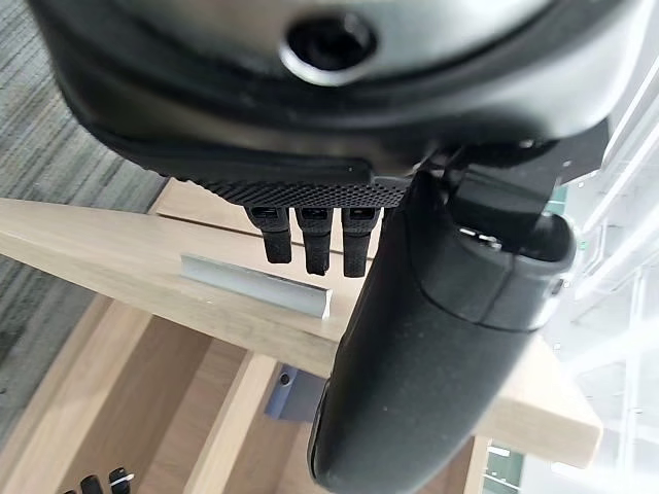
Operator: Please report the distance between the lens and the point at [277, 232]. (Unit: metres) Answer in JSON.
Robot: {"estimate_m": 0.141}
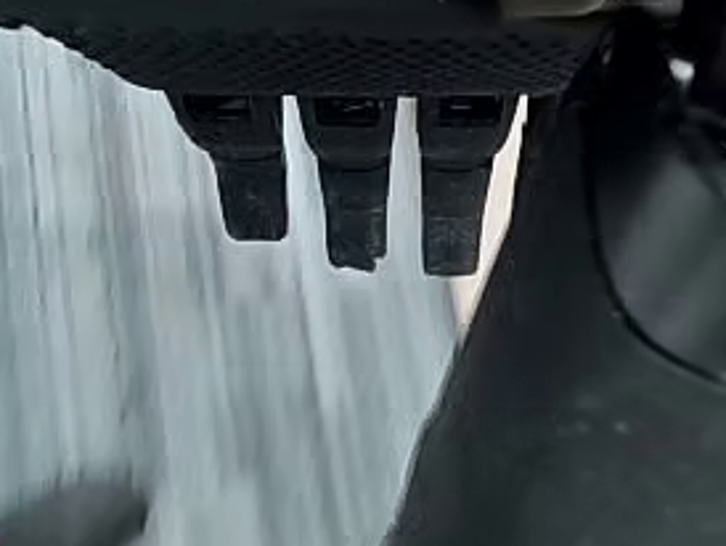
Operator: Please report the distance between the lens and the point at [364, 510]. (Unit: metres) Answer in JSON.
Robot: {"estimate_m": 0.653}
